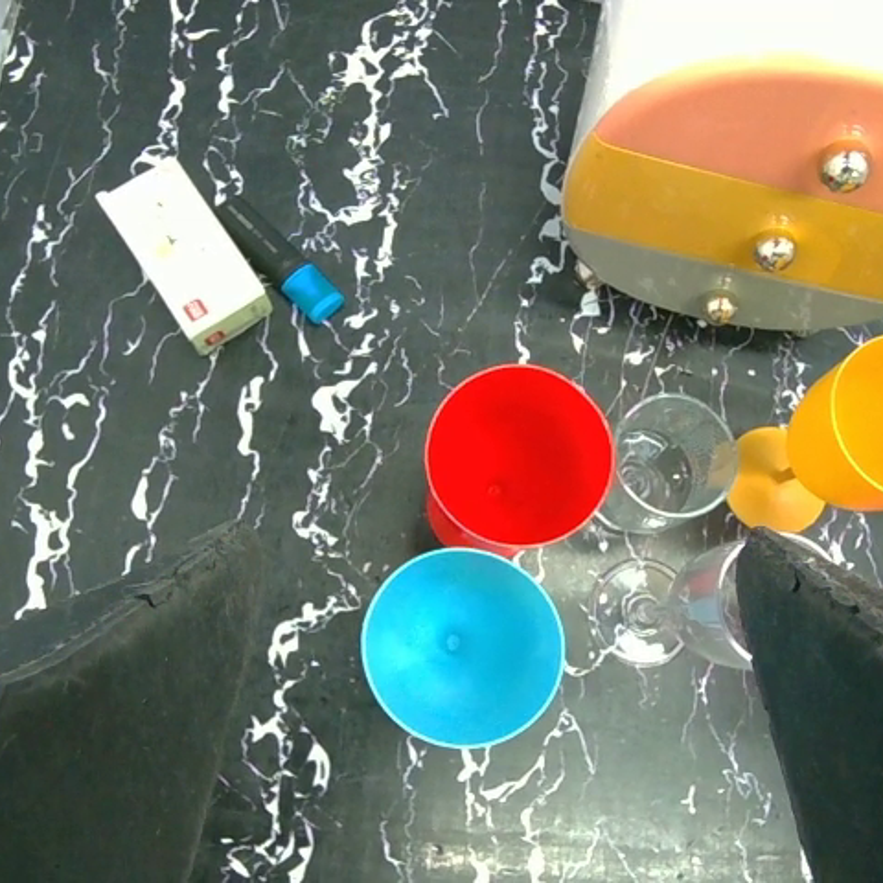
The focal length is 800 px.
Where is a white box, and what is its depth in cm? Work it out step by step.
Pixel: (195, 267)
Edge pixels: (137, 177), (240, 331)
Size in pixels = √((240 − 137)² + (331 − 177)²) = 185 px
Physical size ≈ 11.7 cm
Distance = focal length × physical size ÷ size in pixels = 800 × 11.7 ÷ 185 = 50.6 cm
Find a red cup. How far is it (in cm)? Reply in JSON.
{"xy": [521, 458], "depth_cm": 42.6}
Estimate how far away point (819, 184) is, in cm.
37.7
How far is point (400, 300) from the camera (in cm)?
53.8
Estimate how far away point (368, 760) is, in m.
0.472
